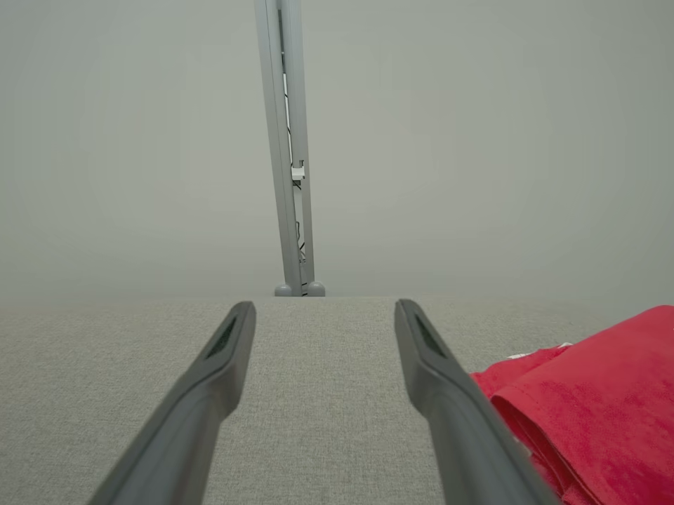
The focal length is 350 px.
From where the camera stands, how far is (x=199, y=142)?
2.233ft

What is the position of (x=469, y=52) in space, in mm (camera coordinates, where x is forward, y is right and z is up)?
(627, 225, 342)

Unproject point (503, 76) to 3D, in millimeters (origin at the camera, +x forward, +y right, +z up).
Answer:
(637, 288, 305)

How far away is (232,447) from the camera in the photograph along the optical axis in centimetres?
24.2

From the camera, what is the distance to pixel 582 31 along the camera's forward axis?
0.61m

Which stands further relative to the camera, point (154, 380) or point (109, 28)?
point (109, 28)

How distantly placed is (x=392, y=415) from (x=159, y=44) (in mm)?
713

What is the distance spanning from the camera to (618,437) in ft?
0.62

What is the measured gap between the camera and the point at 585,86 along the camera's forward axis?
633 millimetres

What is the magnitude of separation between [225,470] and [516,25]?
755mm

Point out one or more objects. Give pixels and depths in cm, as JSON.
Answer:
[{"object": "garment", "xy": [637, 414], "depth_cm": 19.6}]

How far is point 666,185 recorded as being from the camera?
67.5 centimetres

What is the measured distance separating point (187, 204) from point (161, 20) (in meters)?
0.32

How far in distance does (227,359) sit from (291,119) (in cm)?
65.5

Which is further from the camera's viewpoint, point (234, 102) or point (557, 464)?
point (234, 102)

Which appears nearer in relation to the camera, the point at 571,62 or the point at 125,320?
the point at 125,320

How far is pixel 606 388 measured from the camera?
210mm

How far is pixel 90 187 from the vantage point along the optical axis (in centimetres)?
70.8
